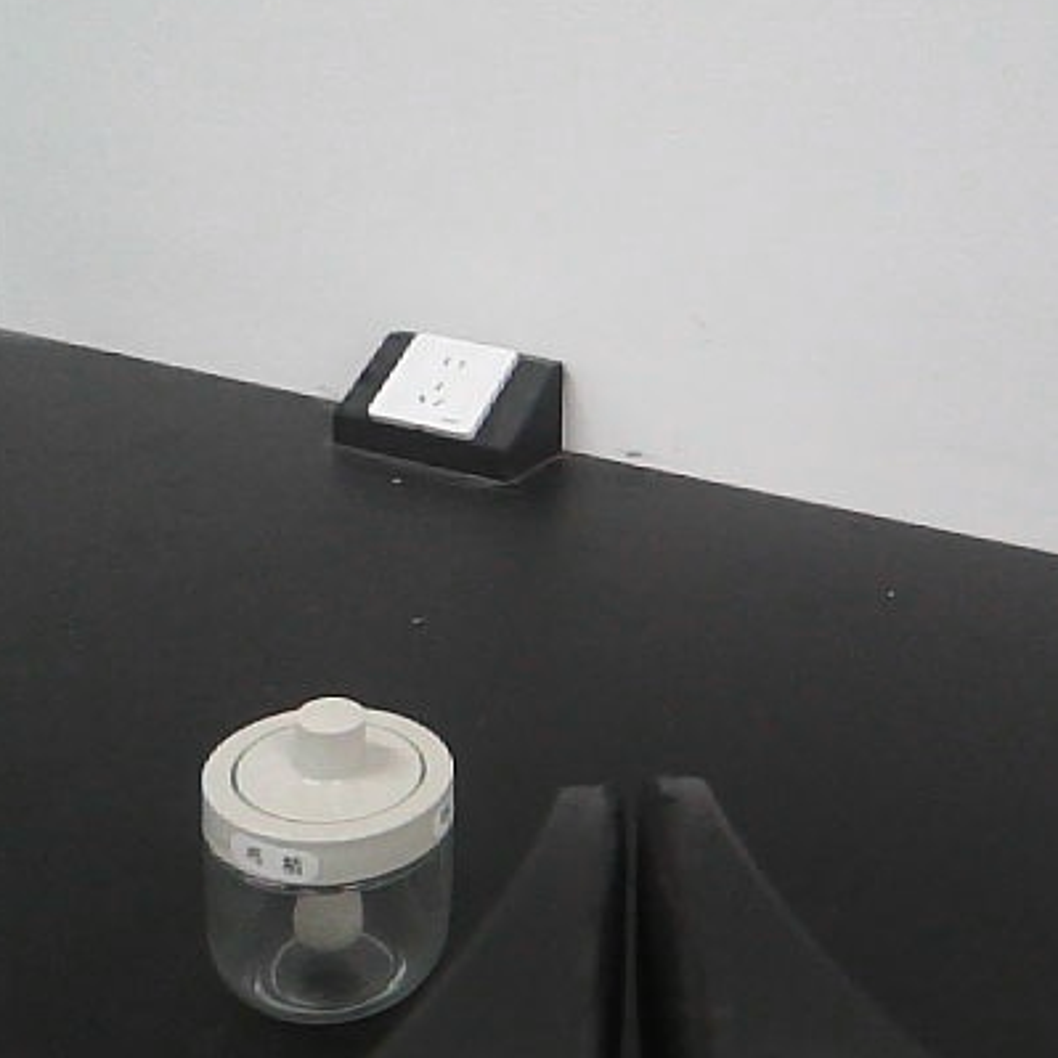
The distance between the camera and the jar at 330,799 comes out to 42.0 cm.
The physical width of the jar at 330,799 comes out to 7.9 cm.
